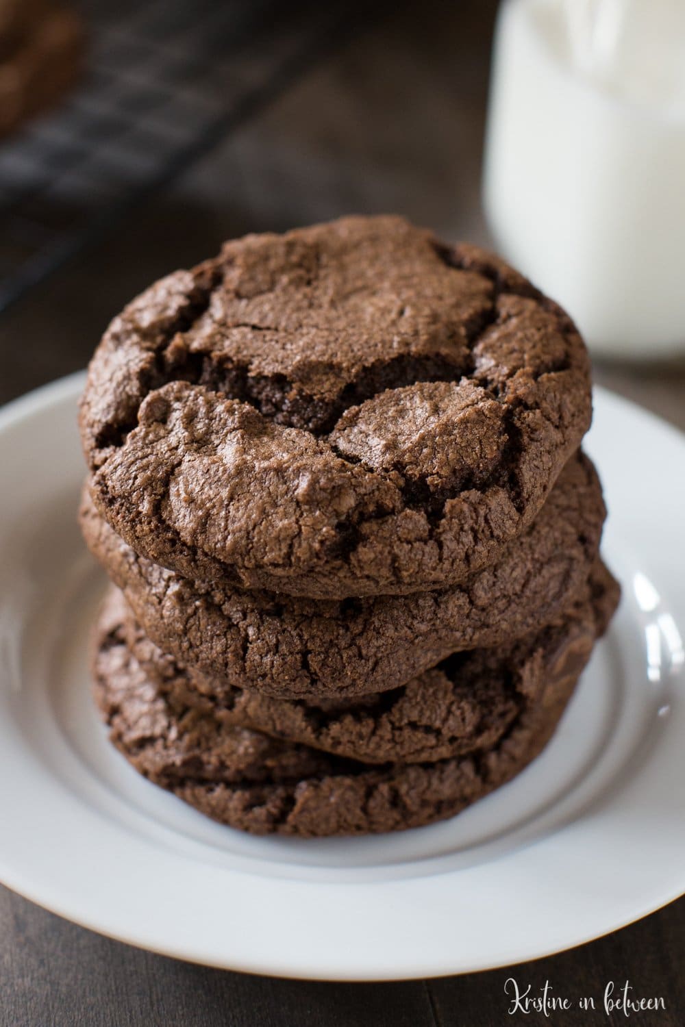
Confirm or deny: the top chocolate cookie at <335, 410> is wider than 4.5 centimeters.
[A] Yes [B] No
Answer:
A
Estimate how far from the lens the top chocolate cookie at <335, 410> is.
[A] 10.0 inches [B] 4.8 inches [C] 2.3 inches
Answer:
A
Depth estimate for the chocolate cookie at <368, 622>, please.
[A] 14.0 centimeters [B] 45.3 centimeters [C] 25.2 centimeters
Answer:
C
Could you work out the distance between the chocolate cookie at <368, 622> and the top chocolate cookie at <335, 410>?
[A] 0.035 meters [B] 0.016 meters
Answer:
A
